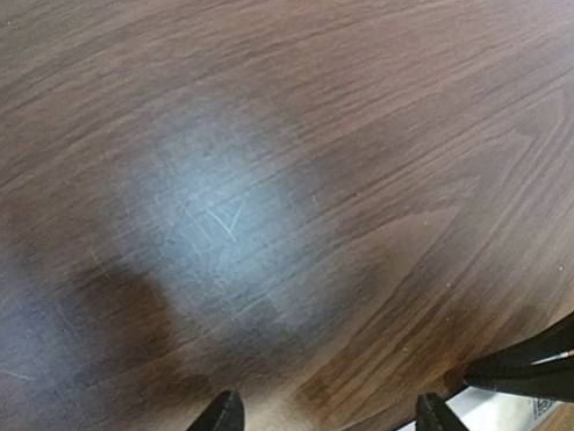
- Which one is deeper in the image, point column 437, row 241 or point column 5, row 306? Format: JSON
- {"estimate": "point column 437, row 241"}
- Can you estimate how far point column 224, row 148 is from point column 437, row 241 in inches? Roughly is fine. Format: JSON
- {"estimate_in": 4}
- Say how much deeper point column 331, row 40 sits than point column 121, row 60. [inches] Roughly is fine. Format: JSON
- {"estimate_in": 1}
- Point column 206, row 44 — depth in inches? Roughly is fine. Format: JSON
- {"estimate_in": 6}
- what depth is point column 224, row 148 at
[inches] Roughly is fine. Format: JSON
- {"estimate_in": 6}
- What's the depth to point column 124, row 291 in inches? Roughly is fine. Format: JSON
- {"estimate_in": 5}
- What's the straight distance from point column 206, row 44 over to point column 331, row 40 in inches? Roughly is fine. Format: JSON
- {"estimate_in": 2}
